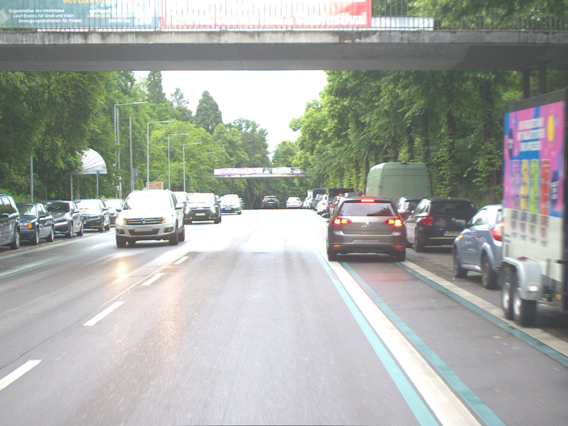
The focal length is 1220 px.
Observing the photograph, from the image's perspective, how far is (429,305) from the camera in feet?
54.7

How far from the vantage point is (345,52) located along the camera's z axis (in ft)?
96.4

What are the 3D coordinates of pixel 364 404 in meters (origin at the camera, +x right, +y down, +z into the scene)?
(0.59, 1.39, 8.92)

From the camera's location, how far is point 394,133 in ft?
227

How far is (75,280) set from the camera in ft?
70.1

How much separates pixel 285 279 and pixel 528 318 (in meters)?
7.78

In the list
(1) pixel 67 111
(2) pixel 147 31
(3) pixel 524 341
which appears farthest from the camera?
(1) pixel 67 111

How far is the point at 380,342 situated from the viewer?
40.9ft

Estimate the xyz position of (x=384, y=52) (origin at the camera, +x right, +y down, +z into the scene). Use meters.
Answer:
(2.44, -3.85, 29.41)

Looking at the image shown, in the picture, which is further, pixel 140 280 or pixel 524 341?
pixel 140 280

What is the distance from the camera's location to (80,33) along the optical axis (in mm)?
33737

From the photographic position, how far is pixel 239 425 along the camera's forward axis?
8.02 metres

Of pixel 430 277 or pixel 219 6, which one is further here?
pixel 219 6

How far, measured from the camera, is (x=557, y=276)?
1306 centimetres

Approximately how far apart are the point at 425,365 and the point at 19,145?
127ft

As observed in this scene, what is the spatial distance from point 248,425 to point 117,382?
6.72 ft

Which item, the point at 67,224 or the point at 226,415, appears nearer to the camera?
the point at 226,415

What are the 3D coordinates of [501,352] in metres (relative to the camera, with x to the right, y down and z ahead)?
(2.10, 1.33, 11.76)

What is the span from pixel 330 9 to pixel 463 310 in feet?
46.5

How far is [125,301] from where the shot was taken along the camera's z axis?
17.0 meters

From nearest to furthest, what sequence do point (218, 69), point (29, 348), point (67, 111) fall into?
1. point (29, 348)
2. point (218, 69)
3. point (67, 111)

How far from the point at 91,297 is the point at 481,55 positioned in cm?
1490

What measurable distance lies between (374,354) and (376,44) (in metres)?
18.2
